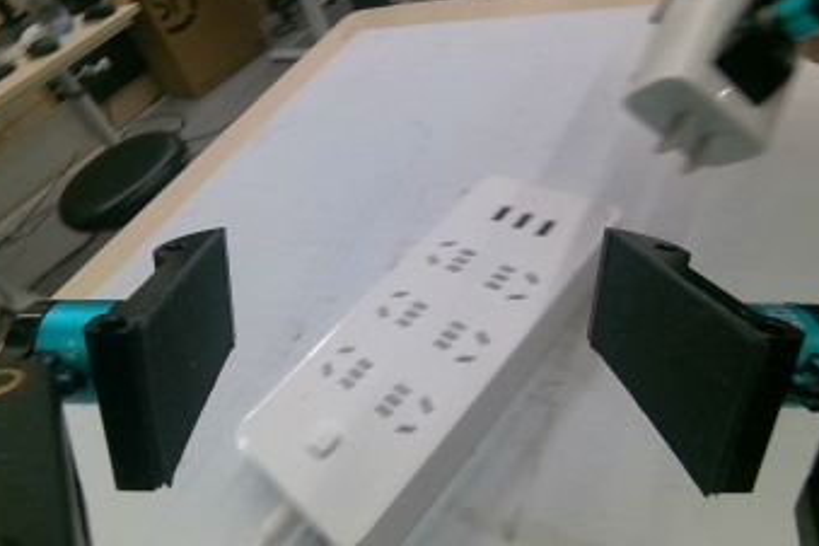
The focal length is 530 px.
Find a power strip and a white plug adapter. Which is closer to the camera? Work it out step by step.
Power strip: pixel (363, 433), depth ≈ 23.0 cm
White plug adapter: pixel (687, 100), depth ≈ 17.4 cm
Compare the depths: 17.4 < 23.0
Answer: white plug adapter
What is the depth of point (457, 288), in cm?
27.2
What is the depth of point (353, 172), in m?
0.432
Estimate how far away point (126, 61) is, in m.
2.475
